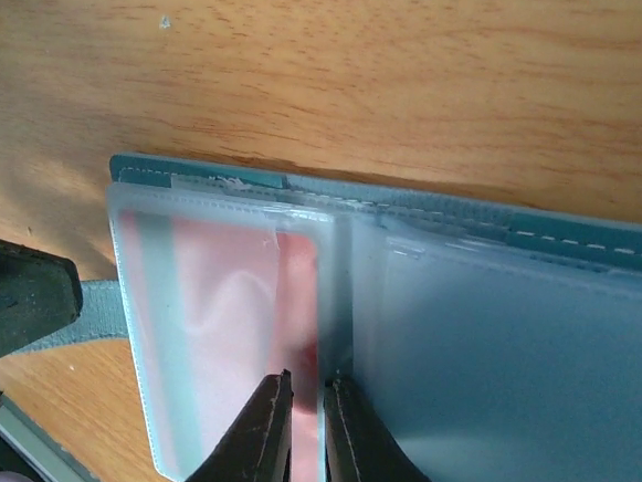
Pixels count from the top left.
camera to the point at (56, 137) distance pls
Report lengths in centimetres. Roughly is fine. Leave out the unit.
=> 13
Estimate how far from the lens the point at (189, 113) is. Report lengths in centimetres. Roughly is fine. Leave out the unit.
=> 10
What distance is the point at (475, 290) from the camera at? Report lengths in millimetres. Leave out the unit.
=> 69
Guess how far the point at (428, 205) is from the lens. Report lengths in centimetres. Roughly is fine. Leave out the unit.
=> 7
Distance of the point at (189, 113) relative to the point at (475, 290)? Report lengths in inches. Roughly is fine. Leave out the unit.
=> 3
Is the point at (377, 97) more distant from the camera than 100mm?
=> No.
